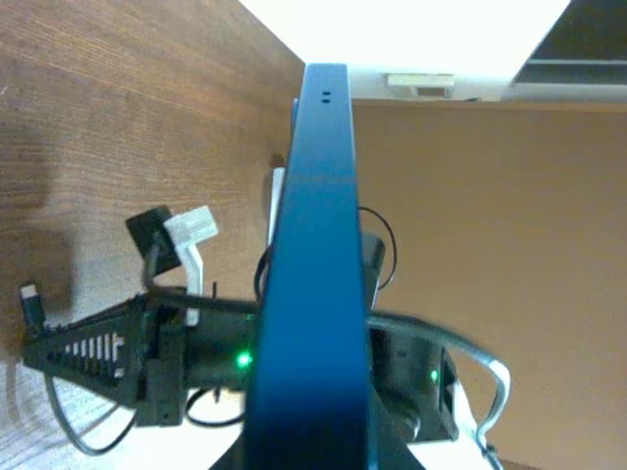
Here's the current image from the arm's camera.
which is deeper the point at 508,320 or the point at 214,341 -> point at 508,320
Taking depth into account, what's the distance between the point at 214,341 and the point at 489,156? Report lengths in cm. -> 84.6
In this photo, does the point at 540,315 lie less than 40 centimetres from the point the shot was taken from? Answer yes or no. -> No.
